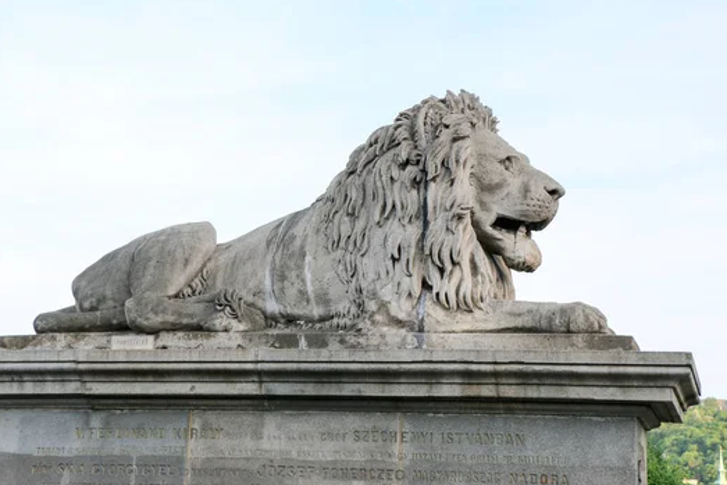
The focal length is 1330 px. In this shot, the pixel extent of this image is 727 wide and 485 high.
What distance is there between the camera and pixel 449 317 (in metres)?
10.2

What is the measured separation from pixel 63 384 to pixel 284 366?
1912mm

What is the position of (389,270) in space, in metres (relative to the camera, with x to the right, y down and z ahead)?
(0.21, 0.22, 10.44)

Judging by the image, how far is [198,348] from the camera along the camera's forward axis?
34.9ft

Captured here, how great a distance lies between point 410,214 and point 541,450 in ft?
7.16

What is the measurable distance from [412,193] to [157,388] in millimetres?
2524

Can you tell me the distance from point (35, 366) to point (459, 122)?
155 inches

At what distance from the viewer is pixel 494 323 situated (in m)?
10.2

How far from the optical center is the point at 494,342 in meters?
9.97

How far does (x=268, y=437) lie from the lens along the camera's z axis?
1017cm

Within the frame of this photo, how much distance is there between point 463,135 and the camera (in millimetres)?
10756

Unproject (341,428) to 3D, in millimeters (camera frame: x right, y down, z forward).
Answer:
(-167, 1401, 10024)

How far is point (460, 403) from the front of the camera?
32.0 ft

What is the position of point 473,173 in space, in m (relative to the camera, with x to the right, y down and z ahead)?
(0.89, -0.56, 10.77)

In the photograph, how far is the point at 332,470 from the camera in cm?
993

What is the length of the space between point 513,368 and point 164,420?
2.84 m

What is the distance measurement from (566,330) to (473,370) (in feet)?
2.78

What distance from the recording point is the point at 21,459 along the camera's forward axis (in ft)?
35.3
